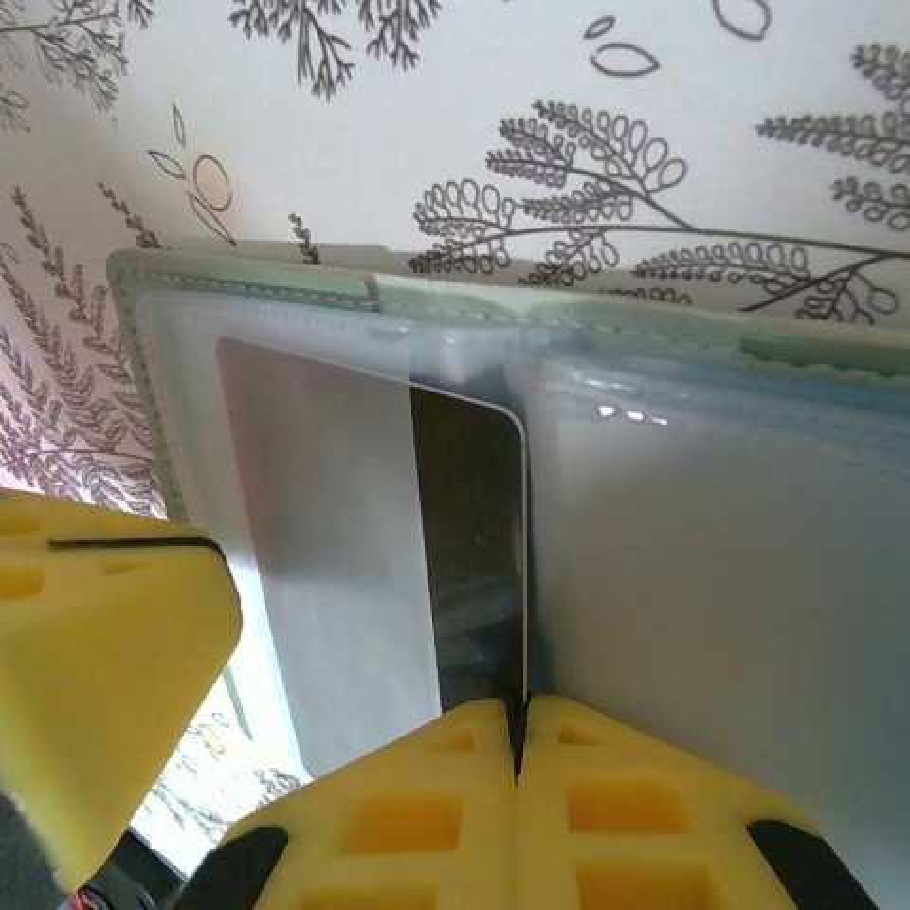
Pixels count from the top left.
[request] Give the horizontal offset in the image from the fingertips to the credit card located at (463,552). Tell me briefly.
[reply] I'd say 0.006 m to the left.
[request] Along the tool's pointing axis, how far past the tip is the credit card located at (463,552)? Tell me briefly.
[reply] Estimated 0.009 m.
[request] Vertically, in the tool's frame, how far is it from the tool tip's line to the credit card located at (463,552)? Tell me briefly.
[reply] I'd say 0.022 m up.
